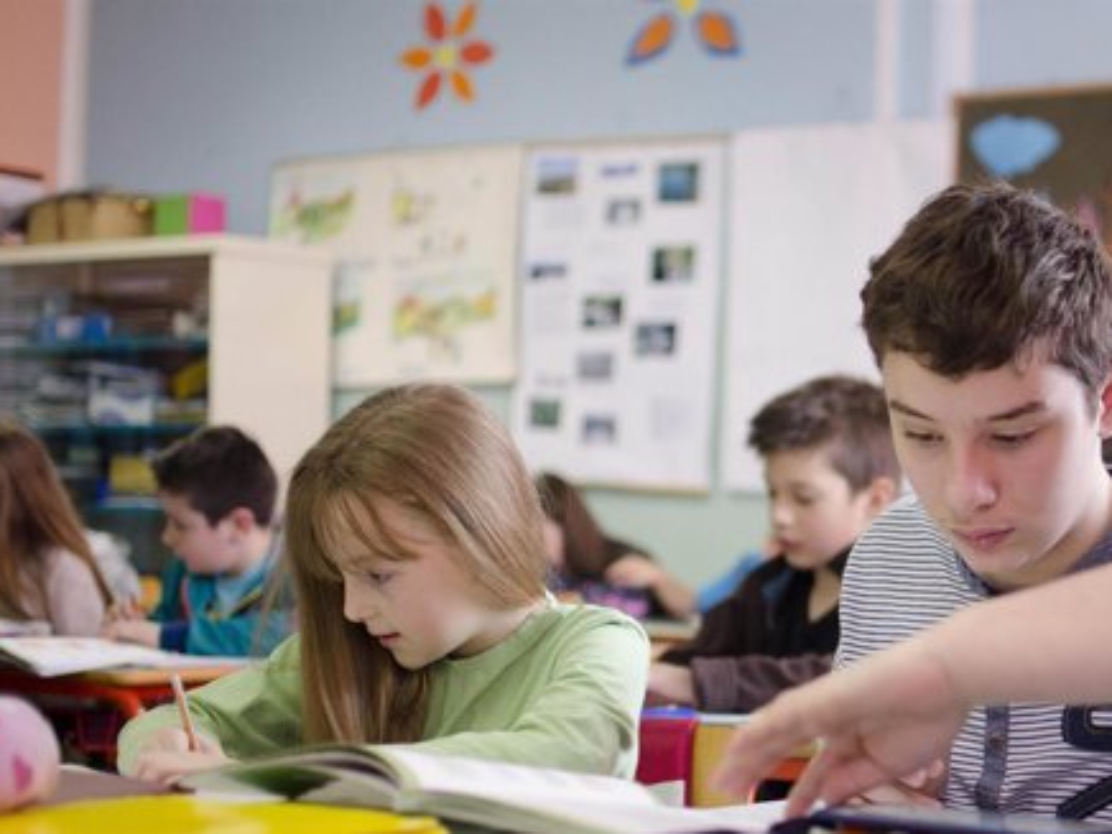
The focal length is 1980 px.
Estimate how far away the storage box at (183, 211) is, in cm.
634.0
